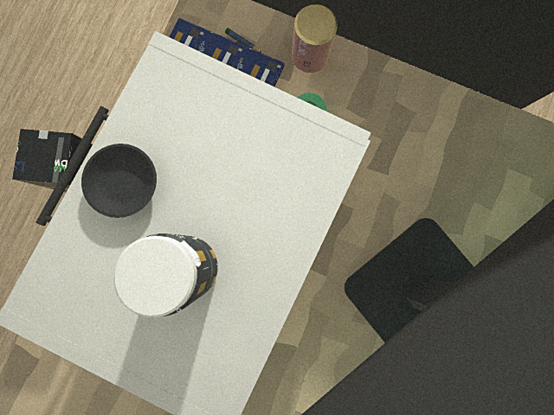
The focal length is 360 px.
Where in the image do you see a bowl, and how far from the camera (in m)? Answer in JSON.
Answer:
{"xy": [119, 180], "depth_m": 0.394}

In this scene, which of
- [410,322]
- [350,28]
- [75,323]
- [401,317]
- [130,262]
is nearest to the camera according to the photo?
[130,262]

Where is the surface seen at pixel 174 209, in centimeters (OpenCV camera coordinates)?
(-11.2, 0.2, 39.5)

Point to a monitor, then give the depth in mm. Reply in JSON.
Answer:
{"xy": [459, 334], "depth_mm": 424}

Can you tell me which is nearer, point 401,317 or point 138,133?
point 138,133

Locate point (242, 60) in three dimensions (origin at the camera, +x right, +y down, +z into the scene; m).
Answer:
(-0.067, -0.288, 0.712)

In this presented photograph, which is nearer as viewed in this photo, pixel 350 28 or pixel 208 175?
pixel 208 175

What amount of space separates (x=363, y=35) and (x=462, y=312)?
0.866 m

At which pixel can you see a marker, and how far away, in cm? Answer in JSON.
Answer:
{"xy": [241, 39], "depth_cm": 71.9}

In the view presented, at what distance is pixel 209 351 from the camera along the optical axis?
14.98 inches

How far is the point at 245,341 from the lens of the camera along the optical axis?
0.382m

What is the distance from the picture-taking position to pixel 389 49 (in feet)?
3.485

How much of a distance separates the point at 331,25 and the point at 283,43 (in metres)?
0.139

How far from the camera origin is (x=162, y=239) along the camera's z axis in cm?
28.3

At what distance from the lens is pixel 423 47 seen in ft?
3.268

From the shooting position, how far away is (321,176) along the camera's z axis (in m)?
0.400

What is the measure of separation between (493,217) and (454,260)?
0.119 metres

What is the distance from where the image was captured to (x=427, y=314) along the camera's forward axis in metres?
0.524

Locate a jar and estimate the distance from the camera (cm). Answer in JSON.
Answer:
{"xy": [164, 273], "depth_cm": 28.0}

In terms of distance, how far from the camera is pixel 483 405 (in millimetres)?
307

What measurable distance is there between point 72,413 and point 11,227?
99.4 cm
